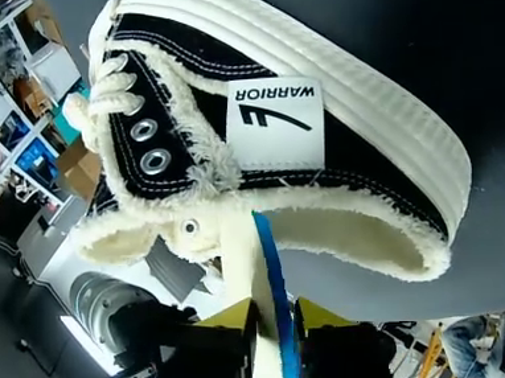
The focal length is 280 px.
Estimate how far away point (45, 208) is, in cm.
275.6
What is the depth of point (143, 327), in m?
0.205
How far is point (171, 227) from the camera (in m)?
0.138
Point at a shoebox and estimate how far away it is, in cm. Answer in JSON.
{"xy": [79, 165], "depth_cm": 158.4}
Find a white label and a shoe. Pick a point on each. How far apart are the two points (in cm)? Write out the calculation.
White label: at (275, 114), depth ≈ 9.0 cm
Shoe: at (366, 185), depth ≈ 8.9 cm
Gap across the image ≈ 3.9 cm
Depth gap = 9.0 − 8.9 = 0.1 cm
Straight-line distance = √(gap across the image² + depth gap²) = √(3.9² + 0.1²) = 3.9 cm
